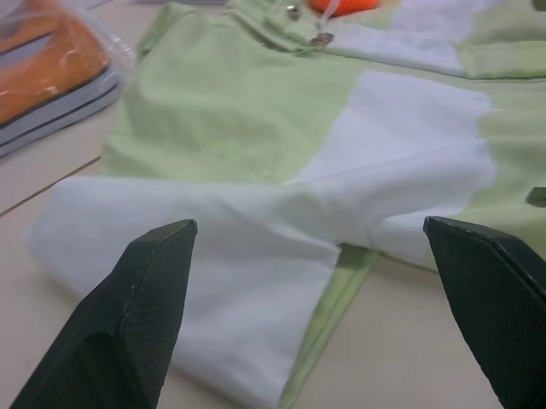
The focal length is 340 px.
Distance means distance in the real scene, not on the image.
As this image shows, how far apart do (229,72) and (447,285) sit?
0.756 feet

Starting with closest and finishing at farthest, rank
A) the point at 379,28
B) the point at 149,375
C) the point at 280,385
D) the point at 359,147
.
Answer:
the point at 149,375 < the point at 280,385 < the point at 359,147 < the point at 379,28

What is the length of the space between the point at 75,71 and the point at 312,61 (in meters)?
0.207

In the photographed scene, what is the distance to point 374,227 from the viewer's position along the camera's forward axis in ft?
0.550

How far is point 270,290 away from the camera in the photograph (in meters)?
0.158

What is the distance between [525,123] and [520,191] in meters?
0.059

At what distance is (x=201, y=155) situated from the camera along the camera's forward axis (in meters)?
0.219

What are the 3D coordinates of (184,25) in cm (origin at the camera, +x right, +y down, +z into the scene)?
(-7.3, -15.1, 27.7)

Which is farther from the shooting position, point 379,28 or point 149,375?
point 379,28

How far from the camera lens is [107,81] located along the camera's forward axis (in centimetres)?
30.5

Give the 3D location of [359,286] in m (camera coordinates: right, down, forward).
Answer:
(0.043, 0.040, 0.166)

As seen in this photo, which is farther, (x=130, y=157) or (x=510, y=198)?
(x=130, y=157)

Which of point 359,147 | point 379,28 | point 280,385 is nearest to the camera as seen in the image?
point 280,385

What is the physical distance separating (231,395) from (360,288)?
3.04 inches

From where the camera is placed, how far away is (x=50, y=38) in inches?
12.40

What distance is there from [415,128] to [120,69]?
0.264 meters

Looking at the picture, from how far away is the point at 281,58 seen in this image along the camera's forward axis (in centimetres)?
28.4

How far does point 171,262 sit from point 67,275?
4.63 inches

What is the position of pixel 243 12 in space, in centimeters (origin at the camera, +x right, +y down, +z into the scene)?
(-3.0, -19.9, 34.1)

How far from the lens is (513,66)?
24.0 cm

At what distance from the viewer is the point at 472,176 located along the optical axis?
0.165 m

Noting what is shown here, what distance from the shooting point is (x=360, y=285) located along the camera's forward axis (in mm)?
166
